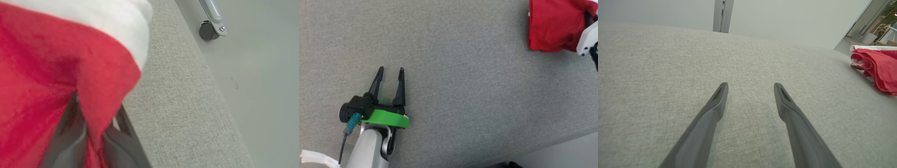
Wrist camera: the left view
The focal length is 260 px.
Operator: the point at (221, 161) further than 50 centimetres from cam
Robot: no
Operator: Figure out whether the point at (197, 117) or the grey wheeled leg at pixel (212, 9) is nearer the camera.
Robot: the point at (197, 117)
Operator: please estimate depth for the point at (163, 113)
A rough figure will do. Spell it out.
Robot: twenty-one centimetres
